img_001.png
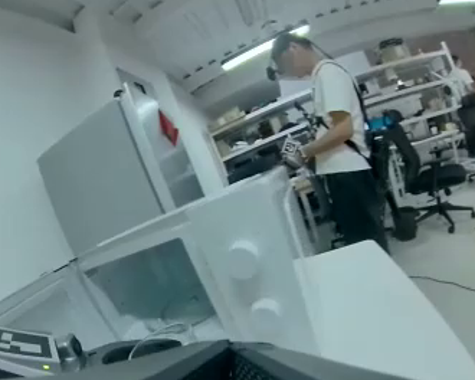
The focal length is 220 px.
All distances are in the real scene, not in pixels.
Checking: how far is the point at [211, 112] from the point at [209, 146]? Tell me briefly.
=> Around 1.047 meters.
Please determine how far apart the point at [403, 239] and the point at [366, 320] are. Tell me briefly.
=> I get 1.980 meters.
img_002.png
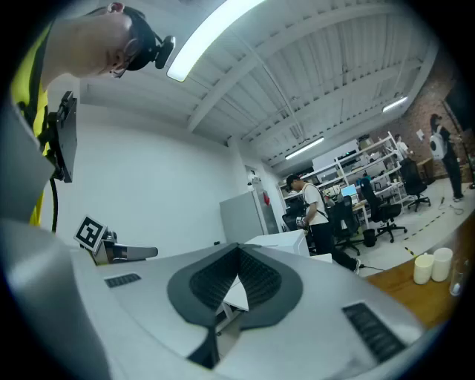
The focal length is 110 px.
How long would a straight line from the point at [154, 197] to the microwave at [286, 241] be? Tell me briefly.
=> Roughly 1.231 meters.
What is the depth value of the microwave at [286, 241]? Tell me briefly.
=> I'd estimate 0.647 meters.
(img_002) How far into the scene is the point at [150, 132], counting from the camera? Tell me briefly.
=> The depth is 1.145 meters.
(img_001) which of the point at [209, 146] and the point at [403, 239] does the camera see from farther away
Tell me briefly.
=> Probably the point at [209, 146].
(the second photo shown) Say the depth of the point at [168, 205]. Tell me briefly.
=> Somewhere near 1.069 meters.
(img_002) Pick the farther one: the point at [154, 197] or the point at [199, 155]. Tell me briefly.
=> The point at [199, 155] is more distant.
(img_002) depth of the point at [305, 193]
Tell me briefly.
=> It's 1.362 meters away.
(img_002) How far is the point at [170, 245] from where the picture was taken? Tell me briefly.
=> Maybe 0.925 meters.
